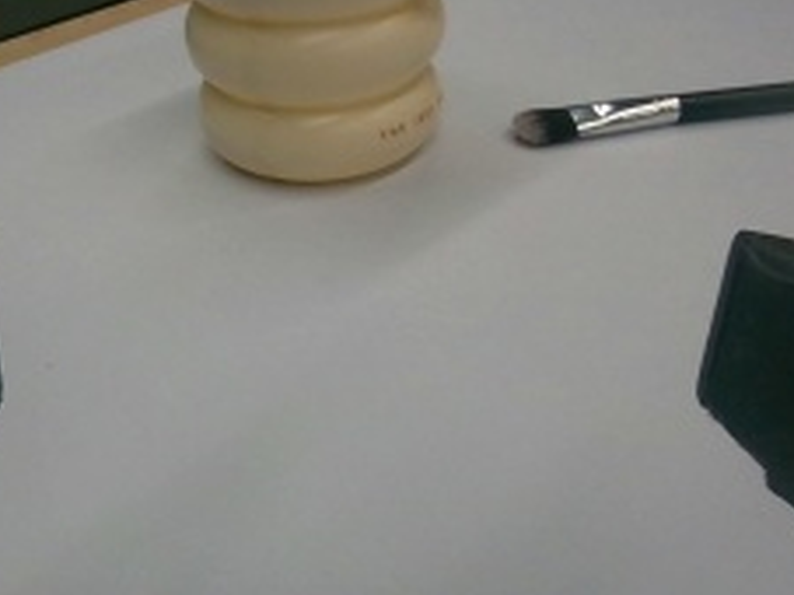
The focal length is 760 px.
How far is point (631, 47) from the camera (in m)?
0.394
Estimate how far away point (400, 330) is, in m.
0.235
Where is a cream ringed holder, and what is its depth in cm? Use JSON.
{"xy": [313, 26], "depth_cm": 26.5}
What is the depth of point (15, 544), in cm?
18.4
